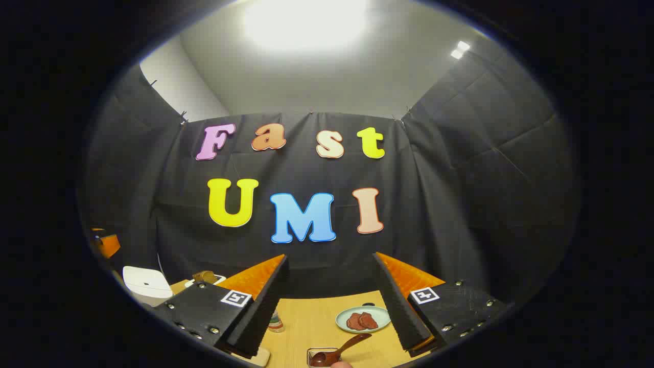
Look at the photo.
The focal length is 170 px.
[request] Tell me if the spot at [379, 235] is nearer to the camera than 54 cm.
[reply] No
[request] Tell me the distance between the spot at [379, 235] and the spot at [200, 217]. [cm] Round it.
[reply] 114 cm
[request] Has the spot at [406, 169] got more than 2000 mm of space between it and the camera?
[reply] No
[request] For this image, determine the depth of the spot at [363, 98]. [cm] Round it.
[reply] 254 cm
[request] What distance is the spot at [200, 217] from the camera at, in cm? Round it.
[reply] 80 cm
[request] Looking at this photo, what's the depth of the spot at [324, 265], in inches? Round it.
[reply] 33 in
